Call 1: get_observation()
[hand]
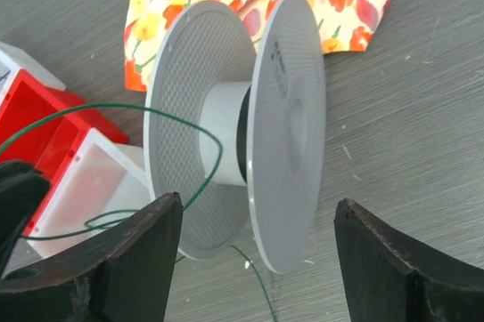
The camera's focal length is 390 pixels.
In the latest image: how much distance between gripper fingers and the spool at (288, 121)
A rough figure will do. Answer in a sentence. From the fingertips, the distance to the spool at (288, 121) comes to 10 cm.
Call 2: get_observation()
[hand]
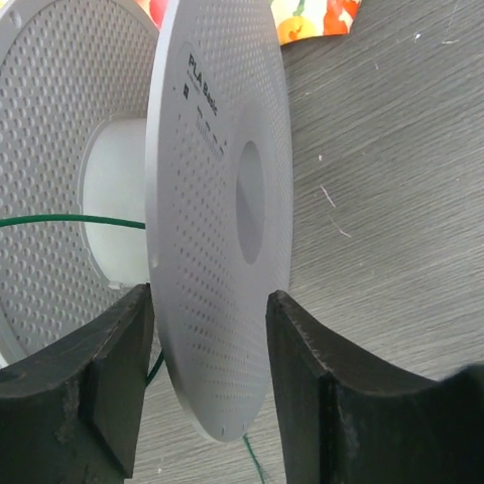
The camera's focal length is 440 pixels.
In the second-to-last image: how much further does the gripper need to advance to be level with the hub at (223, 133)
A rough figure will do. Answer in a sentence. In the gripper's forward direction, the gap from the tips to the hub at (223, 133) measures 10 cm.
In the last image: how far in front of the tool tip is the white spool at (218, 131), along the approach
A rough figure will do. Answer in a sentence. Counting only the direction the gripper points, the white spool at (218, 131) is ahead of the jaw tips by 4 cm.
